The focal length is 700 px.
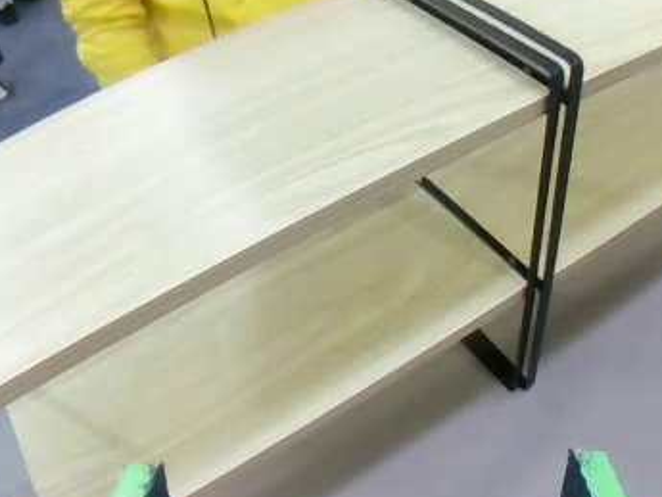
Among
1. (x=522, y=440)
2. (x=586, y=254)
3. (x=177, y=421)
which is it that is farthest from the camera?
(x=522, y=440)

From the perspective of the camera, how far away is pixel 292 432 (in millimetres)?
471

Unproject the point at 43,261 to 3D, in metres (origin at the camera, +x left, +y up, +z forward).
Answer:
(0.154, -0.006, 0.352)

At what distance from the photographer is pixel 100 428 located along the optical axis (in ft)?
1.611

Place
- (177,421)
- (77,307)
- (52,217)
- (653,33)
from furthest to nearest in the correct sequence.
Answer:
(177,421), (653,33), (52,217), (77,307)

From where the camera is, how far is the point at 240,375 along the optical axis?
0.509 metres

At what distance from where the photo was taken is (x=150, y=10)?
72.1 cm

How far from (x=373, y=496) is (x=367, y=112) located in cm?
35.5

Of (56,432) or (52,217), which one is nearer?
(52,217)

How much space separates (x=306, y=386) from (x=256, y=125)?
19.6 cm

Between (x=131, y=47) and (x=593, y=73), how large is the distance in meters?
0.489

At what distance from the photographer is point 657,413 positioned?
1.973 ft

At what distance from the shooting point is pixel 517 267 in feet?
1.773

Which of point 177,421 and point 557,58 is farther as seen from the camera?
point 177,421

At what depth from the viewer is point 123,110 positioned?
0.435 metres

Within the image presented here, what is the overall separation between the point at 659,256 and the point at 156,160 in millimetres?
578

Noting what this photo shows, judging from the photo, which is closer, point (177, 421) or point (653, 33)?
point (653, 33)

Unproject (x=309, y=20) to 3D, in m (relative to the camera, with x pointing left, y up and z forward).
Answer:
(0.016, 0.164, 0.483)

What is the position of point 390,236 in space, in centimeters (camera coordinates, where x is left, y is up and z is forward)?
(-5.0, 1.0, 58.1)

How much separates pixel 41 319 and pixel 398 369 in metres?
0.261

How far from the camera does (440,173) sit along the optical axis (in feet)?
2.038

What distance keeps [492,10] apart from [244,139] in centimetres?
18.4

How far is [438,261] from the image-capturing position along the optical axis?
1.820 feet
